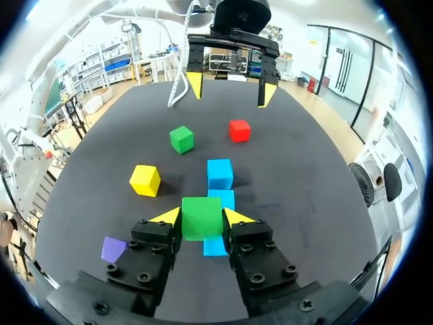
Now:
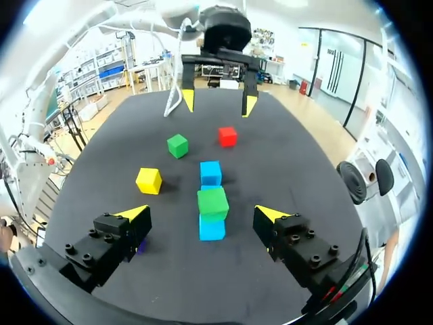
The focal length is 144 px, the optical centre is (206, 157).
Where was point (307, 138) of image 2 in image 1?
[323, 136]
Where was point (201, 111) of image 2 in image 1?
[210, 102]
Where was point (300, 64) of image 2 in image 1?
[309, 62]
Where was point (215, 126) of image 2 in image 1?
[225, 118]
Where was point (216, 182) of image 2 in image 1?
[226, 185]
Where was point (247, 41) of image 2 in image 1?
[264, 23]
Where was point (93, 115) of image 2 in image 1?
[98, 108]
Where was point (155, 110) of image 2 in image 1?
[159, 100]
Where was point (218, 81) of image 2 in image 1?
[225, 75]
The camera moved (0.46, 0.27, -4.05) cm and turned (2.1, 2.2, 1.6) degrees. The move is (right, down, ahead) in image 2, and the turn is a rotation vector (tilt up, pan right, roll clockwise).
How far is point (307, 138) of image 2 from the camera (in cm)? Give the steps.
Match in image 1: (323, 136)
Lens distortion: too large to triangulate
Depth ≈ 34.3 cm
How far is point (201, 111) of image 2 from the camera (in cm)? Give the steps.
Match in image 1: (210, 102)
Lens distortion: small
Without the rotation = (210, 102) rotated by (-2.1, -2.2, -1.6) degrees = (203, 108)
Shift in y = 108 - 111 = -3 px, too small to triangulate
Depth ≈ 42.1 cm
